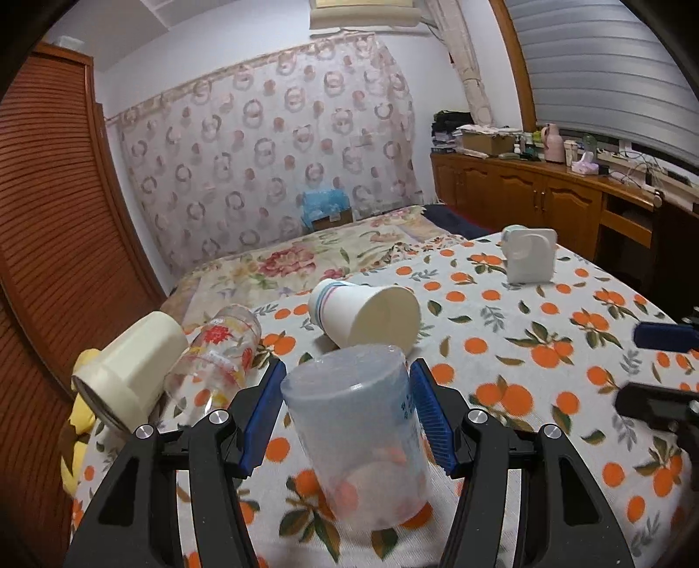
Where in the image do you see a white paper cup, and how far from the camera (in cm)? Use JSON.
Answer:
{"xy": [365, 313], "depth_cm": 18.1}

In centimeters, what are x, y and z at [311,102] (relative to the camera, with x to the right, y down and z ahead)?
(-28.0, -144.5, 159.1)

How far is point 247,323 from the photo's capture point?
0.785 feet

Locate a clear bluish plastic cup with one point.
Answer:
(358, 437)

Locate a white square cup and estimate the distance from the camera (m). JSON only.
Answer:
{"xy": [529, 256], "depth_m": 0.247}

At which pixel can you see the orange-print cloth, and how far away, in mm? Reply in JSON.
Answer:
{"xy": [546, 393], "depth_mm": 148}

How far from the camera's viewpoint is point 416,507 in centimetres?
8.6

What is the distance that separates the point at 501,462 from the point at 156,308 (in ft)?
4.514

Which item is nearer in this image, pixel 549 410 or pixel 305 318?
pixel 549 410

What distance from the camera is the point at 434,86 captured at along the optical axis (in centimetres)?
166.8

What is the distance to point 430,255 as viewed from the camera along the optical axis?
14.12 inches

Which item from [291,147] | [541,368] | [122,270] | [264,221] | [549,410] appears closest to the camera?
[549,410]

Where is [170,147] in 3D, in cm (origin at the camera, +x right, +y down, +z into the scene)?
(-133.7, -112.4, 144.9)

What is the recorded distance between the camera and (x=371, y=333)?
187mm

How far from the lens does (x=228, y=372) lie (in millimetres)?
184

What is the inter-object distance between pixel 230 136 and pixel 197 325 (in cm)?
152.1

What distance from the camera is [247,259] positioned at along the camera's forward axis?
127.0cm

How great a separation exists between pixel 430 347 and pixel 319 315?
0.324ft

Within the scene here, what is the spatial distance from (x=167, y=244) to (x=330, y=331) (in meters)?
2.199

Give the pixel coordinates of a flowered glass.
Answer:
[214, 354]

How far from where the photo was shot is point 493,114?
1.517 metres

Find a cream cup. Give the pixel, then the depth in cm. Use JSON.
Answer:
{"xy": [131, 367], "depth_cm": 18.0}

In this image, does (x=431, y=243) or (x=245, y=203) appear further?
(x=245, y=203)
